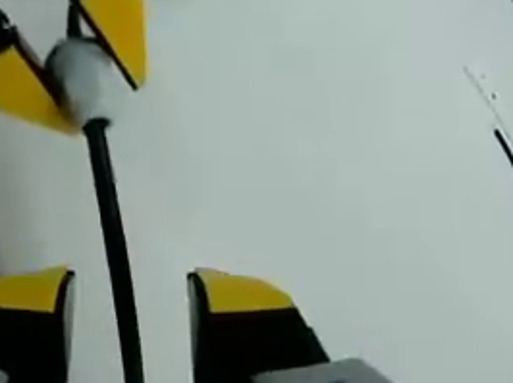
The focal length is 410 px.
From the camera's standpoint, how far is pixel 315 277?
0.877 feet

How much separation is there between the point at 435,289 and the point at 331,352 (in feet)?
0.378

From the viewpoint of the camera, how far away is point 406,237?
0.317 meters

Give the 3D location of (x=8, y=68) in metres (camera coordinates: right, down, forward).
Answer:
(-0.070, -0.034, 0.096)

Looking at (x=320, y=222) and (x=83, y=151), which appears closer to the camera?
(x=83, y=151)

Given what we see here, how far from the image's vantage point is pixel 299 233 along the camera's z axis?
0.276 meters

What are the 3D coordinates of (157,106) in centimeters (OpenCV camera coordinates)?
(-6.8, -5.8, 26.8)

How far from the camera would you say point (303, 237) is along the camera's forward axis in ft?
0.905

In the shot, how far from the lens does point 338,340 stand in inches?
10.08

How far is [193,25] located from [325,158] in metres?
0.153

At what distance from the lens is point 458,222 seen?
35.3 cm

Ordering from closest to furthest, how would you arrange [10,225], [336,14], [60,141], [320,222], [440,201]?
[10,225], [60,141], [320,222], [440,201], [336,14]

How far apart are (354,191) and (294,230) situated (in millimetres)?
67

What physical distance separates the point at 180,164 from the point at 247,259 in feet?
0.244

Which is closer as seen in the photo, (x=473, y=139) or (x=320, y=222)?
(x=320, y=222)

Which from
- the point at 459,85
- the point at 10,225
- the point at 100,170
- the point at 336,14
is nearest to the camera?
the point at 100,170

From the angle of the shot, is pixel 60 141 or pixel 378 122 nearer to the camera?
pixel 60 141

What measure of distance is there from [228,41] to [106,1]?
0.233 metres

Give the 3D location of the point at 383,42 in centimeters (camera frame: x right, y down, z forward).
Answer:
(15.0, -15.5, 42.6)

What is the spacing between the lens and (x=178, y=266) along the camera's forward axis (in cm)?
23.1

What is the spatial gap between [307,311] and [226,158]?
0.380 ft

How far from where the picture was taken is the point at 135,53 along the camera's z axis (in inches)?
4.79

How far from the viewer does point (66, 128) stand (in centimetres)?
11.8
